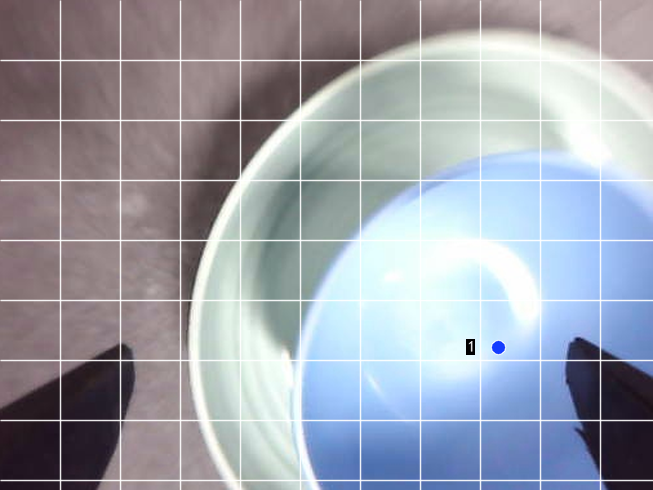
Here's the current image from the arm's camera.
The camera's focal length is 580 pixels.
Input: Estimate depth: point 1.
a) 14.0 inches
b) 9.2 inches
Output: b)
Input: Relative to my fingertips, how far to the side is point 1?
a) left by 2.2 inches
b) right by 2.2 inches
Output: b)
